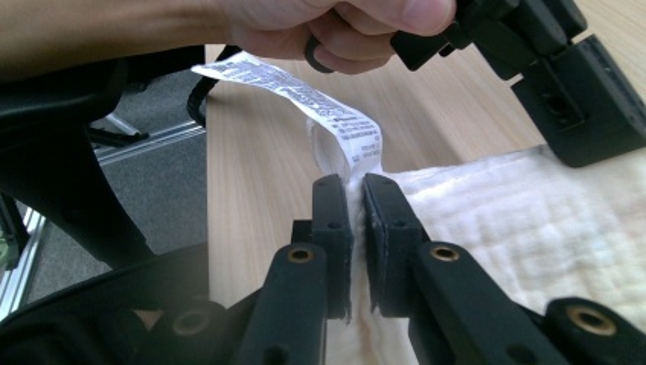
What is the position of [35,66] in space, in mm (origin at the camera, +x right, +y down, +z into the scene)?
(-187, -76, 215)

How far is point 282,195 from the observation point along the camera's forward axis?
205mm

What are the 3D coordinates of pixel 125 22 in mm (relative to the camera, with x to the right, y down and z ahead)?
(-112, -92, 188)

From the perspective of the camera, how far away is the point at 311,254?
0.227ft

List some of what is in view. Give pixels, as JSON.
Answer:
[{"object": "printed label", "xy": [305, 98]}]

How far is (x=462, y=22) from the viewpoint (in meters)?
0.109

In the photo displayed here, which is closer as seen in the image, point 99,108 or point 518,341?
point 518,341

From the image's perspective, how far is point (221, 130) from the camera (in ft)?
0.819

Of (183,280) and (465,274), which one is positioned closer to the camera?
(465,274)

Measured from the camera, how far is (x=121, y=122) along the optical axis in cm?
127.6

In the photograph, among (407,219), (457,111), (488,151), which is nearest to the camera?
(407,219)

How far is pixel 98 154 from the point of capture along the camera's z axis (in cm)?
125.2

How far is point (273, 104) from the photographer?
0.848 feet

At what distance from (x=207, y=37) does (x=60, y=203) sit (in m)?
0.243

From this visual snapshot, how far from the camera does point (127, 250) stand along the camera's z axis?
1.291 feet

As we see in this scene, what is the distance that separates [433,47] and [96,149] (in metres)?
1.455

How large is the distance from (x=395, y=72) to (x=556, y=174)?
0.165m

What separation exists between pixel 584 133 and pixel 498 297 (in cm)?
9.3
